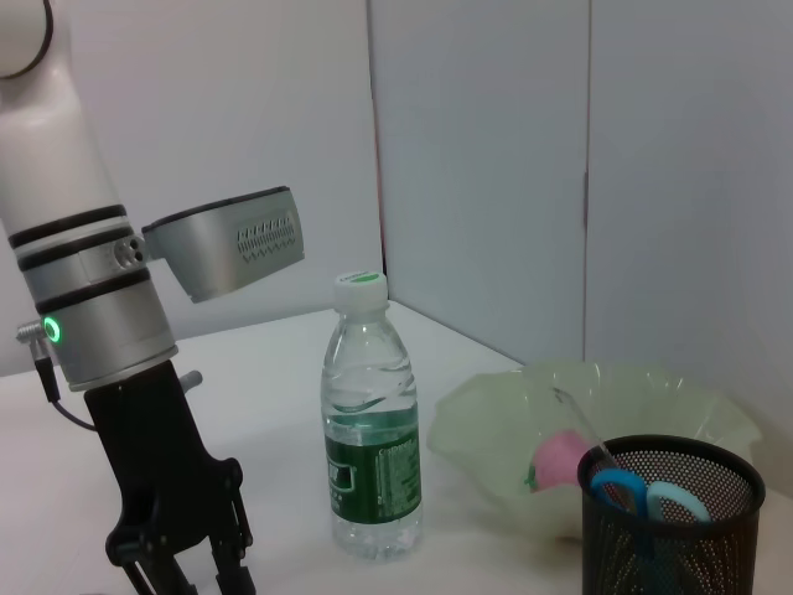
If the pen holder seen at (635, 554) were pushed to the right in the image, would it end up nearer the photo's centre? no
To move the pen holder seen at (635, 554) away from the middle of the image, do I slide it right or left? right
